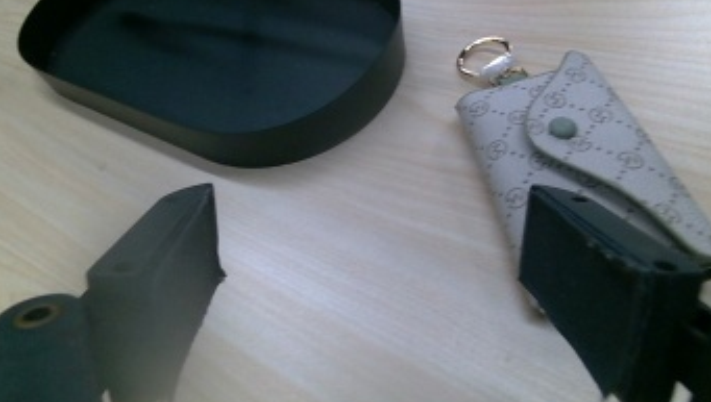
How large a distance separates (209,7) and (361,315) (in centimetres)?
25.8

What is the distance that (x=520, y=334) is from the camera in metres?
0.170

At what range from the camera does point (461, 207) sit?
20.1 centimetres

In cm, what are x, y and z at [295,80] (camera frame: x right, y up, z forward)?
(-3.6, 7.1, 26.2)

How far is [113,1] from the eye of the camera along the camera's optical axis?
1.177ft

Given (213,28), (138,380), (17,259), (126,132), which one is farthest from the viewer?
(213,28)

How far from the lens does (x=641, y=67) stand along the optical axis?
8.85 inches

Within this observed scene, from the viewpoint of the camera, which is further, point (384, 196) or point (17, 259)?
point (17, 259)

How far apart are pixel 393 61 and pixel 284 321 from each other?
13.9 centimetres

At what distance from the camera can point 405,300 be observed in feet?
0.602

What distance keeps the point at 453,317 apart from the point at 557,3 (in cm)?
19.4

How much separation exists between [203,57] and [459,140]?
0.590ft

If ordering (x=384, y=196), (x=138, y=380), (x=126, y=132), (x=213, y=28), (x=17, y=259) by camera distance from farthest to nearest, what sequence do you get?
(x=213, y=28) → (x=126, y=132) → (x=17, y=259) → (x=384, y=196) → (x=138, y=380)

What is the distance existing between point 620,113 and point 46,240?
0.926 feet

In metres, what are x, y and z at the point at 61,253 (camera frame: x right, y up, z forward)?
(-0.154, -0.027, 0.228)

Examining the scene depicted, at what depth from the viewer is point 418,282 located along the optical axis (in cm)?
18.7

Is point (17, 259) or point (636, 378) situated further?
point (17, 259)

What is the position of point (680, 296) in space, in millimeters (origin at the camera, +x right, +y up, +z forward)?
(46, -13, 67)

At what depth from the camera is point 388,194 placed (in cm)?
21.1

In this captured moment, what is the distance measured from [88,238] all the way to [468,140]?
0.200 metres

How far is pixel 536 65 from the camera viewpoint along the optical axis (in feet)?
0.780

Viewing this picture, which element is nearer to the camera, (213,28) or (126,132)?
(126,132)

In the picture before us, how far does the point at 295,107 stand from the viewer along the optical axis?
25.1 centimetres
